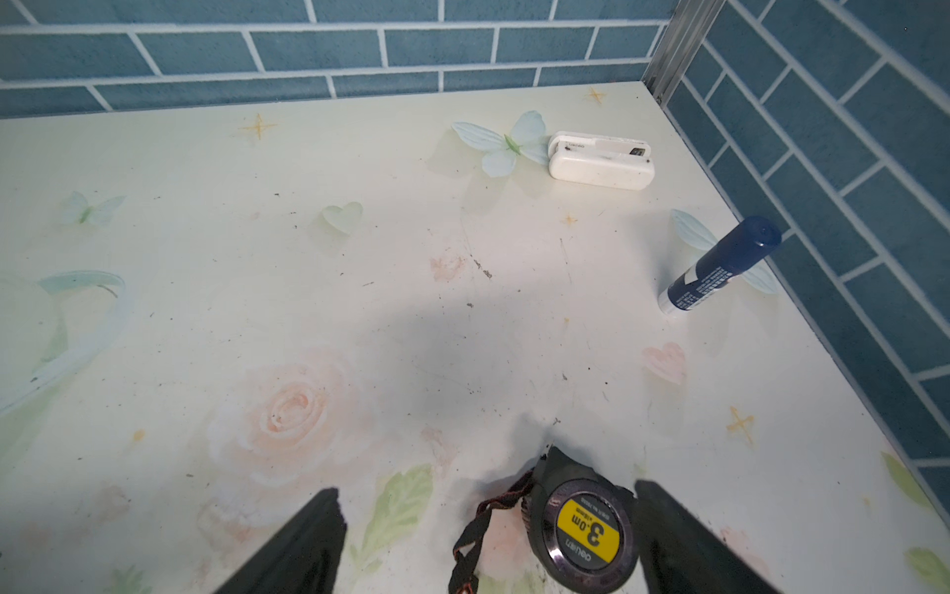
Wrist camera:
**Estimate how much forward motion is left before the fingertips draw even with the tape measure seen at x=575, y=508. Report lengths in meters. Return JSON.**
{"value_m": 0.058}

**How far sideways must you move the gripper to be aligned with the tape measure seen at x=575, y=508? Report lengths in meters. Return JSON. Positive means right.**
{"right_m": 0.052}

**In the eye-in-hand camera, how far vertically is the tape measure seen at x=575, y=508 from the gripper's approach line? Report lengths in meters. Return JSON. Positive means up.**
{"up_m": -0.088}

